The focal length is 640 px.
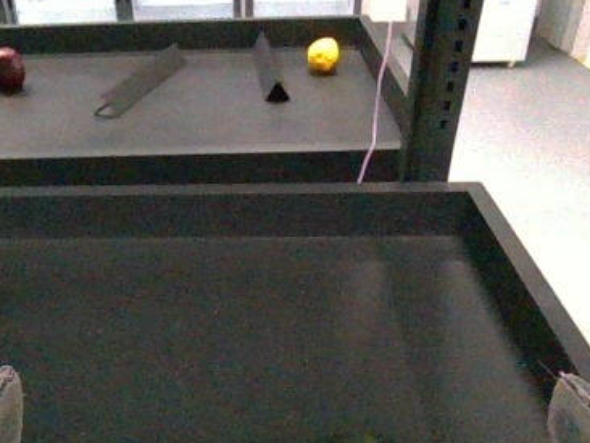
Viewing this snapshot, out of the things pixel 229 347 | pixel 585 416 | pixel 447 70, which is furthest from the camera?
pixel 447 70

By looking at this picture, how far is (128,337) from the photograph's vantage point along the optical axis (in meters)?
0.696

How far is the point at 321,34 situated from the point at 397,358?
1094 mm

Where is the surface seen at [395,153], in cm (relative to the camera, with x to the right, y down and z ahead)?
(14.4, -9.7, 95.4)

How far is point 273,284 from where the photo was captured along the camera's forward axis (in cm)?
79.5

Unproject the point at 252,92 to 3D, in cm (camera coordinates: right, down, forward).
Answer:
(-9.1, -26.8, 134.7)

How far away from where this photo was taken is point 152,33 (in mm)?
1553

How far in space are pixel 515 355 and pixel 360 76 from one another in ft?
2.854

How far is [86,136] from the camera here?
1144 mm

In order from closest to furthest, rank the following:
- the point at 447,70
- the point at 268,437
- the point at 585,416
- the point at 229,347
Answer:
the point at 585,416 → the point at 268,437 → the point at 229,347 → the point at 447,70

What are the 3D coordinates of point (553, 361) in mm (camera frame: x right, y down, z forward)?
(246, 135, 632)

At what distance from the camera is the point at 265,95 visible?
4.317 feet

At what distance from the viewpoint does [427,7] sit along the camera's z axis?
2.586 ft

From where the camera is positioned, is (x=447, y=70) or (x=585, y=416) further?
(x=447, y=70)

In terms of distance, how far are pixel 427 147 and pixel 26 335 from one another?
55.7cm

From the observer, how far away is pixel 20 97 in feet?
4.278

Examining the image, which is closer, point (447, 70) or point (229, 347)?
point (229, 347)

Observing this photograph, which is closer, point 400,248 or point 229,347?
point 229,347

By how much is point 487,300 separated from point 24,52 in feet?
4.181

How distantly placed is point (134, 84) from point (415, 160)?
694 mm

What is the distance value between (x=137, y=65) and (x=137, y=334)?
0.956 m

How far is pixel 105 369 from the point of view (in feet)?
2.140

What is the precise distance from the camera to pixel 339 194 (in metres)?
0.861
